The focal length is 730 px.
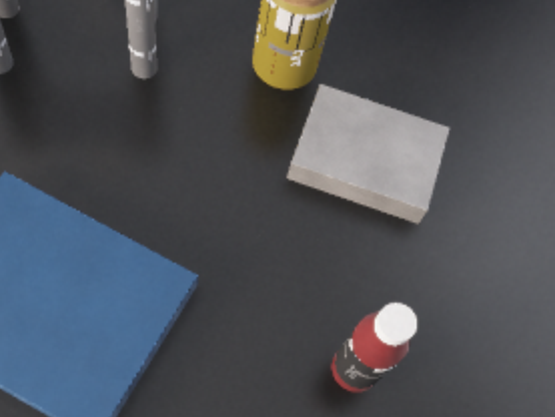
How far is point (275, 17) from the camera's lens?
720mm

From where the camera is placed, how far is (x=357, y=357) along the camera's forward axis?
0.599 m

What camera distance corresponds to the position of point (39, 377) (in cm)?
61.5

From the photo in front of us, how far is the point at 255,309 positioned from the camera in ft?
2.284

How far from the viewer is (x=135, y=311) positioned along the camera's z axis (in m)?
0.653

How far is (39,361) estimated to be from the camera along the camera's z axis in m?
0.622

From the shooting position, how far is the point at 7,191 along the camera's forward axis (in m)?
0.691

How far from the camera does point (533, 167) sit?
81.1cm

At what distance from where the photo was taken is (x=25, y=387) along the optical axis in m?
0.610
